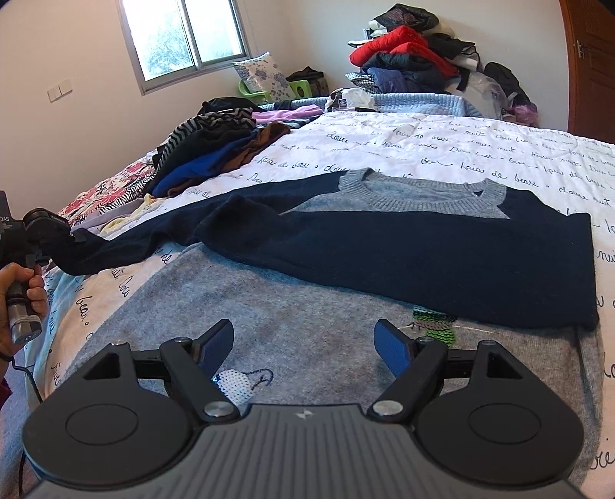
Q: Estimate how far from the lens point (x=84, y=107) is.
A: 50.8 inches from the camera.
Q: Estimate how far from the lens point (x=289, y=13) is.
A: 84.5 inches from the camera.
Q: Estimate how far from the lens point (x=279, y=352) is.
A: 7.6 inches from the camera.
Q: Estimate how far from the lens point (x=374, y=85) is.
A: 60.7 inches from the camera.
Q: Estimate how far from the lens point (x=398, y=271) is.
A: 8.6 inches from the camera.
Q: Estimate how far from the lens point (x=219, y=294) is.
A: 9.9 inches from the camera.
